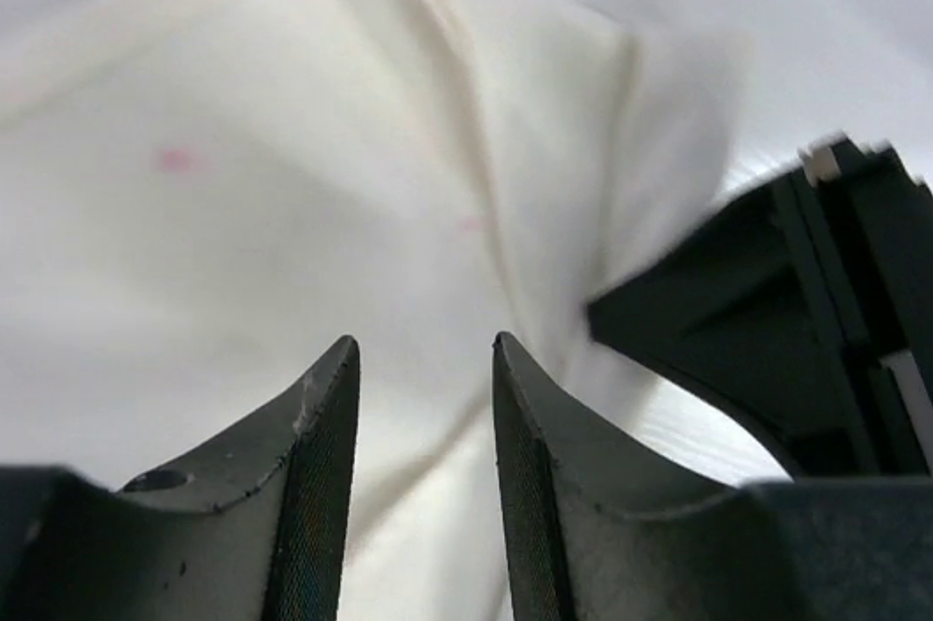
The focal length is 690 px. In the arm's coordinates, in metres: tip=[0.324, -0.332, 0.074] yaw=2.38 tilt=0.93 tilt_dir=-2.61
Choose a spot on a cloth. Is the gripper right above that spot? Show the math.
Cloth: at (314, 134)
Spot straight below the gripper: (349, 323)
Gap right in the image ≈ -0.011 m
Gap up in the image ≈ 0.055 m
Image right, in the arm's axes = (cos(yaw), sin(yaw)) = (cos(2.38), sin(2.38)) = (-0.724, 0.690)
Image up, in the arm's axes = (-sin(yaw), cos(yaw)) = (-0.690, -0.724)
Move = gap right × image right + gap up × image up = -0.011 × (-0.724, 0.690) + 0.055 × (-0.690, -0.724) = (-0.030, -0.047) m
Goal = tip + move = (0.324, -0.332) + (-0.030, -0.047) = (0.294, -0.379) m
Length of the move = √((-0.030)² + (-0.047)²) = 0.056 m
Lined up (within 0.02 m)? 0.056 ≥ 0.02, so no
